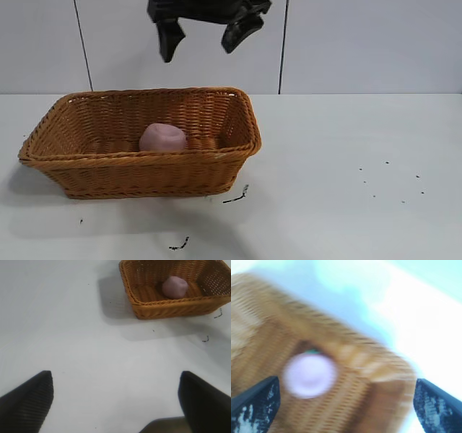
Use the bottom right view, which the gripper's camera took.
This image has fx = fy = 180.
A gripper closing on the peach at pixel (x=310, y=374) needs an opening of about 2.7 inches.
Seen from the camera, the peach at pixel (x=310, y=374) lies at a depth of 10.2 inches.
